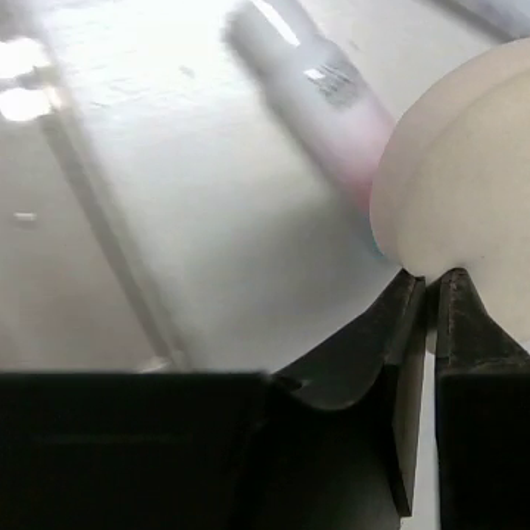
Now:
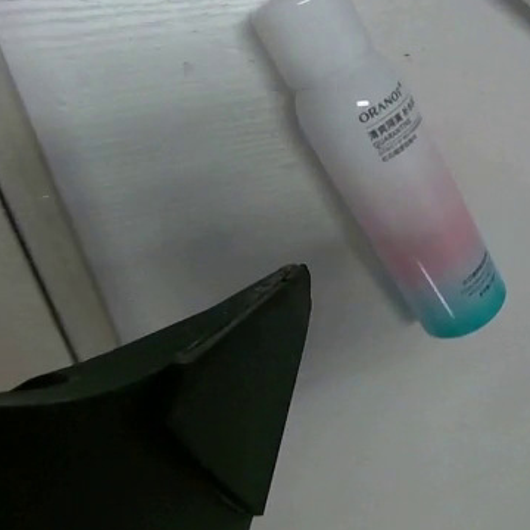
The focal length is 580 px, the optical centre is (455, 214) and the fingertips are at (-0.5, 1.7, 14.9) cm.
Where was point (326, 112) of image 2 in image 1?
[289, 86]
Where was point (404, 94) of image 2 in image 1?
[346, 64]
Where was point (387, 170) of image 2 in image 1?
[341, 121]
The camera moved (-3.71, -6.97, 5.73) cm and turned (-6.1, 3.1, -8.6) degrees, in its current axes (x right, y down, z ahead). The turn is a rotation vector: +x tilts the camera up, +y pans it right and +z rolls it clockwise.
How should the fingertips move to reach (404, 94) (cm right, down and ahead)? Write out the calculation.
Same point in image 1: (346, 64)
Lens distortion: small
Corrected for the turn = (346, 64) rotated by (6.1, -3.1, 8.6) degrees = (338, -24)
Disparity in y = -24 − 94 = -118 px
Pixels from centre = -24 − 214 = -238 px
Depth = (focal length × move down − pixels from centre × move ahead) / disparity = (580 × (-6.97) − (-238) × 5.73) / (-118) = (-4042.6 − (-1363.74)) / (-118) = -2678.86 / (-118) = 22.7 cm
Right of the camera = (x − centre x) × depth / focal length = (404 − 455) × 22.7 / 580 = -2.0 cm
Down from the camera = (y − centre y) × depth / focal length = (94 − 214) × 22.7 / 580 = -4.7 cm
Offset = (right, down, depth) − fingertips = (-2.0, -4.7, 22.7) − (-0.5, 1.7, 14.9) = (-1.5, -6.4, 7.8) cm
Between the fingers? no
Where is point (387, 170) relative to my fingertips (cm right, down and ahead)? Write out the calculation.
Same point in image 1: (341, 121)
Lens distortion: small
Corrected for the turn = (341, 121) rotated by (6.1, -3.1, 8.6) degrees = (325, 36)
Disparity in y = 36 − 170 = -134 px
Pixels from centre = 36 − 214 = -178 px
Depth = (focal length × move down − pixels from centre × move ahead) / disparity = (580 × (-6.97) − (-178) × 5.73) / (-134) = (-4042.6 − (-1019.94)) / (-134) = -3022.66 / (-134) = 22.6 cm
Right of the camera = (x − centre x) × depth / focal length = (387 − 455) × 22.6 / 580 = -2.6 cm
Down from the camera = (y − centre y) × depth / focal length = (170 − 214) × 22.6 / 580 = -1.7 cm
Offset = (right, down, depth) − fingertips = (-2.6, -1.7, 22.6) − (-0.5, 1.7, 14.9) = (-2.1, -3.4, 7.7) cm
Between the fingers? no
